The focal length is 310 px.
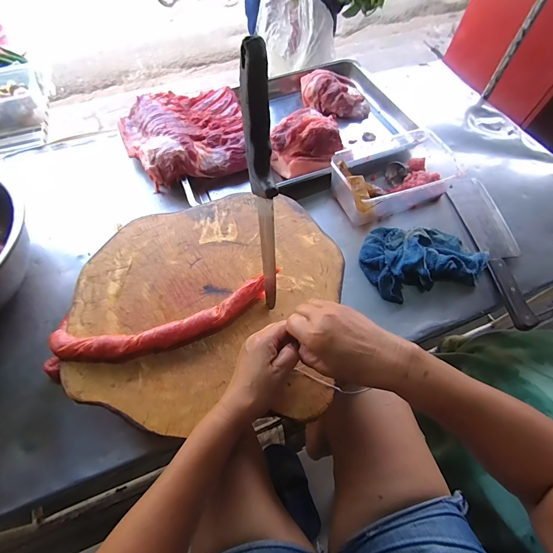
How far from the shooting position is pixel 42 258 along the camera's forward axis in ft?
1.994

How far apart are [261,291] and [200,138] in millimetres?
442

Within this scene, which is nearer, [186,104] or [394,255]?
[394,255]

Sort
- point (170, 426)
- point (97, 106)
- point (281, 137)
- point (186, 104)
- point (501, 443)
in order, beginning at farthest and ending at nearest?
point (97, 106)
point (186, 104)
point (281, 137)
point (170, 426)
point (501, 443)

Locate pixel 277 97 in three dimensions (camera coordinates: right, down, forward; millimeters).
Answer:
(2, -507, 888)

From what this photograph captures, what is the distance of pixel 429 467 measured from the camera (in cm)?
46.9

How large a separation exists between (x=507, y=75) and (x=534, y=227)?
1126 mm

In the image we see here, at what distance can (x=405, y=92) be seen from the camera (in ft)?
3.197

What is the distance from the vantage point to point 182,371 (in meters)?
0.417

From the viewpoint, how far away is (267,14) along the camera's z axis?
3.136 ft

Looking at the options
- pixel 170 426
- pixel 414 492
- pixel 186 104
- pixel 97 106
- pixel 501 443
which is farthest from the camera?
pixel 97 106

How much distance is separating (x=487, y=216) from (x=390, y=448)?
519 mm

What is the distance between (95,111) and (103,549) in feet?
8.379

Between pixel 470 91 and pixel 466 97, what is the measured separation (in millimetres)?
18

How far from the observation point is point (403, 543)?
40.5cm

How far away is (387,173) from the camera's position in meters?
0.717

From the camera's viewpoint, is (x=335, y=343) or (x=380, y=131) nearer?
(x=335, y=343)

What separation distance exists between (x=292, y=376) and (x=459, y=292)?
15.01 inches

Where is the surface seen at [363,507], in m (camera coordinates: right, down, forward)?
(0.125, 0.330, 0.447)

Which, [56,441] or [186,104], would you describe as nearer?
[56,441]

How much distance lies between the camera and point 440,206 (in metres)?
0.707

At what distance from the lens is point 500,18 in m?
1.374

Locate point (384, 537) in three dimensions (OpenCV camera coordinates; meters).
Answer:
(0.144, 0.349, 0.419)
